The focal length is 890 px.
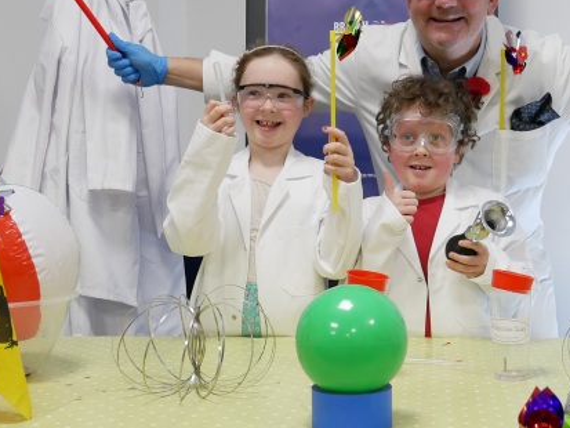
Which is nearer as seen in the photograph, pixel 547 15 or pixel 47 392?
pixel 47 392

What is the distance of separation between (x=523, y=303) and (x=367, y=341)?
0.64 metres

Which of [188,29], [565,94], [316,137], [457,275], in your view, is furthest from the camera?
[188,29]

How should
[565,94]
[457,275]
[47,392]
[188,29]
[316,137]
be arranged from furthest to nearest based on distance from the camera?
[188,29], [316,137], [565,94], [457,275], [47,392]

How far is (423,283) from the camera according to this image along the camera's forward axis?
2141 mm

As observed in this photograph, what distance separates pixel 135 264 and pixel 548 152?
1.36 m

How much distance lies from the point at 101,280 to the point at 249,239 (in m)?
0.70

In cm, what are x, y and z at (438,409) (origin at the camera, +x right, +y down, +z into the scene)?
(23, 29, 132)

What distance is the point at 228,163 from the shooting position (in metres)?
2.13

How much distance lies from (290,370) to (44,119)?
1.54 meters

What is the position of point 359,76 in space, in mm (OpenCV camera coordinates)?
(230, -422, 2741)

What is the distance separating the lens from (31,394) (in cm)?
149

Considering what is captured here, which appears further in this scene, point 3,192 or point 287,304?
point 287,304

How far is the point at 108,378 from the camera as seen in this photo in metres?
1.57

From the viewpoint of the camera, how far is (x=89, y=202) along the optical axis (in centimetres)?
282

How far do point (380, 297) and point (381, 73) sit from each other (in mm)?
1556

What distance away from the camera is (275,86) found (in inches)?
91.7

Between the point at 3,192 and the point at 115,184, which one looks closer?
the point at 3,192

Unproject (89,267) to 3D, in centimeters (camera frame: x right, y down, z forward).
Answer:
(-60, 17, 283)

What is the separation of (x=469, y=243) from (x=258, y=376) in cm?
69

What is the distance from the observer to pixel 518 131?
8.61 feet

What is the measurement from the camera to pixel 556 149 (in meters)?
2.99

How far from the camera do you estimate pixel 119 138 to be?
110 inches
